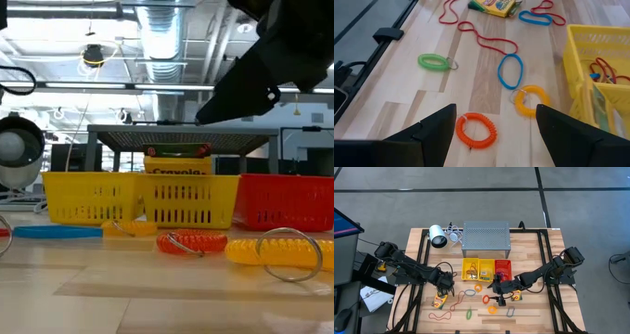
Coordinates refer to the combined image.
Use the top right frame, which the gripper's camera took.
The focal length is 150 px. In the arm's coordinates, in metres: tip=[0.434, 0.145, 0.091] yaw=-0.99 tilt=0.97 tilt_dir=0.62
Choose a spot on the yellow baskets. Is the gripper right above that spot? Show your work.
Yellow baskets: pixel (597, 46)
Spot straight below the gripper: (493, 144)
Offset right in the picture: about 0.175 m
Offset up in the picture: about 0.144 m
Picture right, in the arm's axes = (cos(yaw), sin(yaw)) = (cos(-0.99), sin(-0.99)) = (0.549, -0.836)
Picture up, in the arm's axes = (-sin(yaw), cos(yaw)) = (0.836, 0.549)
Move = offset right * picture right + offset up * picture up = 0.175 * (0.549, -0.836) + 0.144 * (0.836, 0.549) = (0.216, -0.067) m
Target = tip + move = (0.434, 0.145) + (0.216, -0.067) = (0.650, 0.078) m
Distance to move = sqrt(0.216^2 + (-0.067)^2) = 0.226 m
Lined up (within 0.02 m)? 0.226 >= 0.02, so no
